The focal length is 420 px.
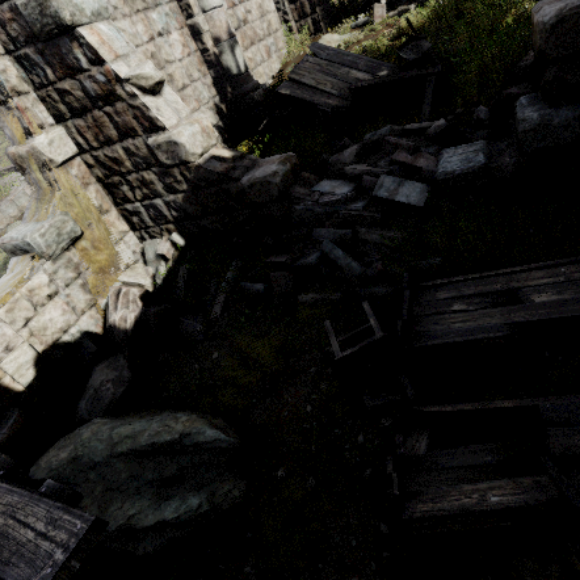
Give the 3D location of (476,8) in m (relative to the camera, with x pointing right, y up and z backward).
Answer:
(4.00, 5.89, -9.14)

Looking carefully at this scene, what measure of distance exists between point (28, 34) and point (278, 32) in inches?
374

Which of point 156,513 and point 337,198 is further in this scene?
point 337,198

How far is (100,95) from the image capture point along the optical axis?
6.56 meters

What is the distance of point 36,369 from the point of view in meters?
6.13

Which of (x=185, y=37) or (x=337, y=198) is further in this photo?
(x=185, y=37)

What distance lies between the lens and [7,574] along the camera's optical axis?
2.02 meters

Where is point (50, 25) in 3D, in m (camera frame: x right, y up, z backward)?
(-3.02, 3.34, -6.08)

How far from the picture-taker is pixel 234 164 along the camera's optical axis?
692 centimetres

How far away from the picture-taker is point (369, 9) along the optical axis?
13.0 meters

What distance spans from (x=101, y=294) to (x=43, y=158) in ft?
7.13

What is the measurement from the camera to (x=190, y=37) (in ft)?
33.8

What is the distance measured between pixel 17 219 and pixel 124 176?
10361 mm

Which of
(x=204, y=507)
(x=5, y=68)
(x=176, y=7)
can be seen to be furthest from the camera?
(x=176, y=7)

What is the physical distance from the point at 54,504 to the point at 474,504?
2735mm

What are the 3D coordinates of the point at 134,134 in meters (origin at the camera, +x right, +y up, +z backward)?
(-2.27, 2.27, -6.79)

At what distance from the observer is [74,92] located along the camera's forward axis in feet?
21.9

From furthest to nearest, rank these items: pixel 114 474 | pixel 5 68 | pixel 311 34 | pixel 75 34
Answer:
1. pixel 311 34
2. pixel 5 68
3. pixel 75 34
4. pixel 114 474

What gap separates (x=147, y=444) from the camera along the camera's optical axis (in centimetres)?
483

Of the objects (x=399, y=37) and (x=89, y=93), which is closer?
(x=89, y=93)

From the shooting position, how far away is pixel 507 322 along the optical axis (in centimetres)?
391

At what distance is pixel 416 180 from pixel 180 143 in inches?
137

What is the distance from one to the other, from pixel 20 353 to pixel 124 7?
6653mm
